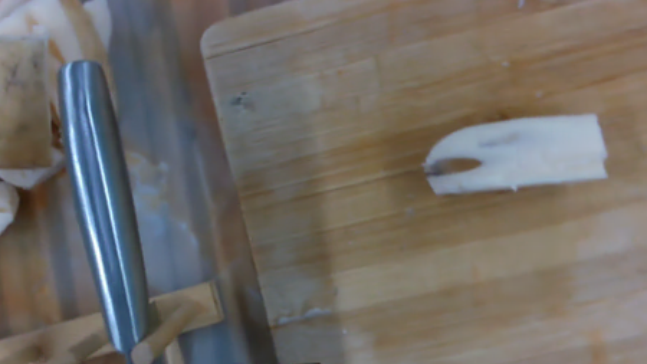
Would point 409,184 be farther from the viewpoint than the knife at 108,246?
yes
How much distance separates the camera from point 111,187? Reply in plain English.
The distance between the lens and point 111,187 is 249 millimeters.
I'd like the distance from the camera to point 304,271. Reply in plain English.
The camera is separated from point 304,271 by 325 millimeters.
